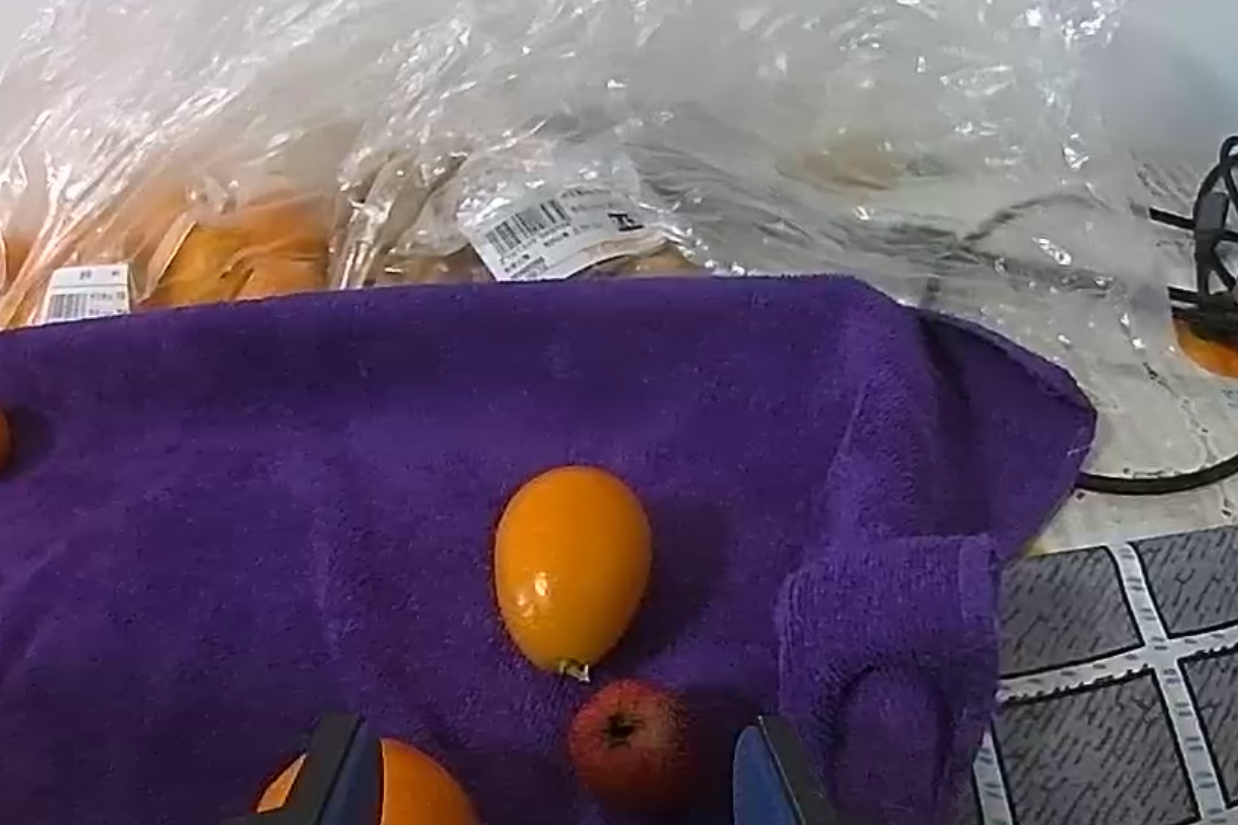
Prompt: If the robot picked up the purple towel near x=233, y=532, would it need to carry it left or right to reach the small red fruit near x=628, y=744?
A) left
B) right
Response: B) right

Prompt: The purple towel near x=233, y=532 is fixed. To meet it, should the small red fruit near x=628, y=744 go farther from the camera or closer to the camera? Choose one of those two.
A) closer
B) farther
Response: B) farther

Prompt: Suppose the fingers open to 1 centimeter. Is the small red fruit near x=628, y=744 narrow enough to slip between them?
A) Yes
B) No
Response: B) No

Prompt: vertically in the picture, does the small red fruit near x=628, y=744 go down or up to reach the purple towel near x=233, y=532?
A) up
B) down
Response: A) up

